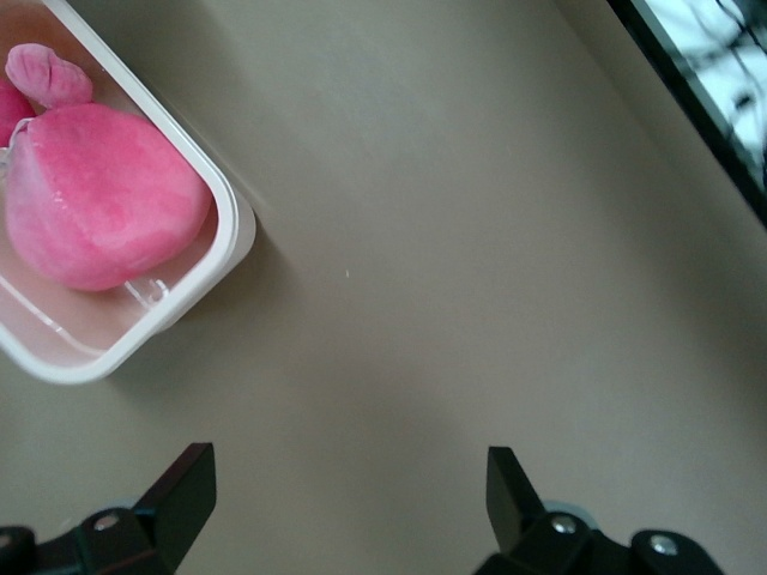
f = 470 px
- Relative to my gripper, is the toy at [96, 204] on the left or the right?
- left
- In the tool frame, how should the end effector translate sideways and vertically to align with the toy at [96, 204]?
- 9.1 inches left, 4.1 inches up
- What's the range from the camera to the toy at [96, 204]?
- 15.2 inches
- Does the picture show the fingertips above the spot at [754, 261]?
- no
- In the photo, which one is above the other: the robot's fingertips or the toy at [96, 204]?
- the toy at [96, 204]
